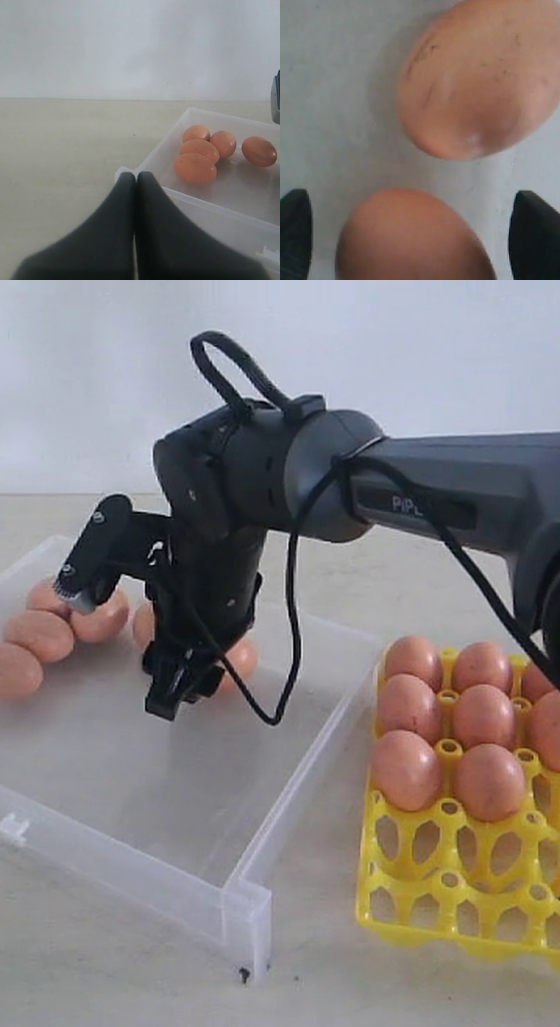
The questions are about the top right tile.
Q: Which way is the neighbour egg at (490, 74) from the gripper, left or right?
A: right
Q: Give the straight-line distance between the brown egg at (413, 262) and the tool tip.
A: about 0.020 m
